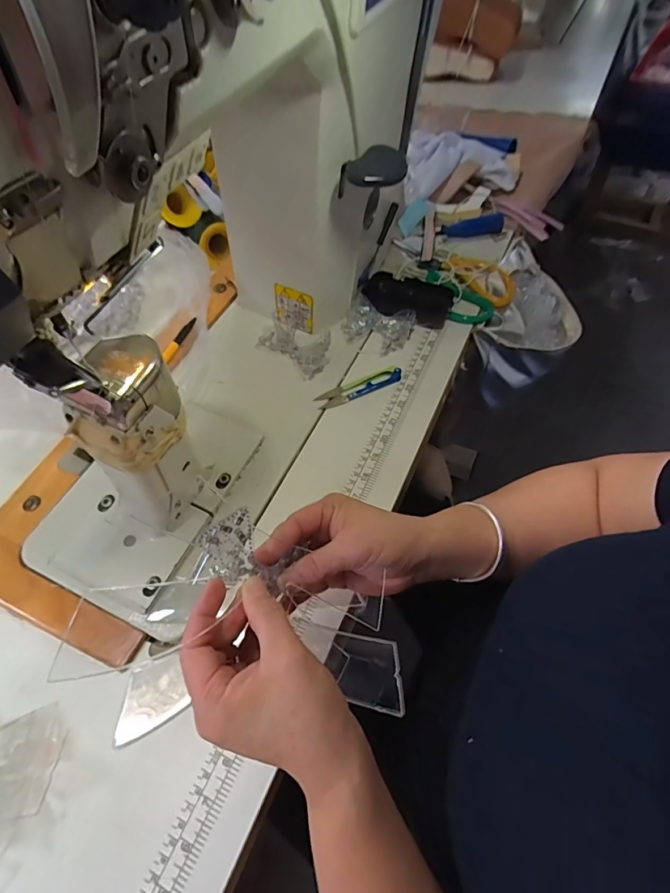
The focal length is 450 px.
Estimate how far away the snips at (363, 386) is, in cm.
52.0
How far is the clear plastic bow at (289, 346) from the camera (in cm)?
54.1
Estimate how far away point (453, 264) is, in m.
0.60
